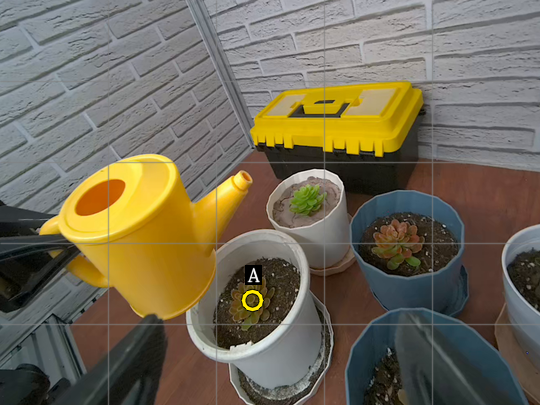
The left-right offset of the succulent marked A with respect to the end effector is 42 mm to the left.
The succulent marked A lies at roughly 375 mm from the camera.
